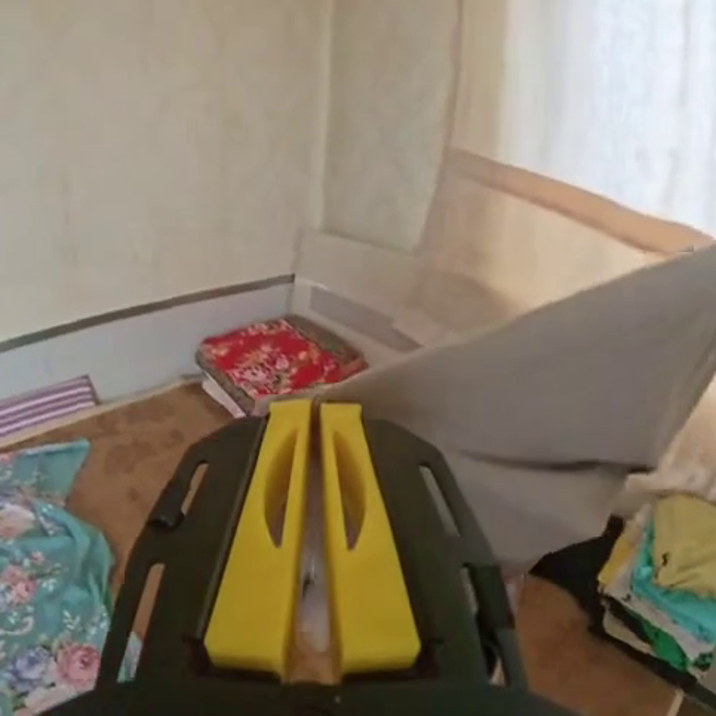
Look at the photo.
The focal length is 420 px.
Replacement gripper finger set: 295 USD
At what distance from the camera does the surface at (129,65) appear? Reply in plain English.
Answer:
The estimated depth of the surface at (129,65) from the camera is 1.20 m.
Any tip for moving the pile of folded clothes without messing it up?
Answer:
Support it from underneath and keep it level so the layers don't slide.
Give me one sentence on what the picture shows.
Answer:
A gripper with yellow fingers is holding up a gray cloth in a room with folded fabrics on a brown floor and a curtained window.
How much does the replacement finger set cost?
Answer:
295 USD
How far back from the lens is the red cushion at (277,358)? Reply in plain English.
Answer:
The distance between the lens and the red cushion at (277,358) is 1.76 m.
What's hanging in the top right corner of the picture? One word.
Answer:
Curtain
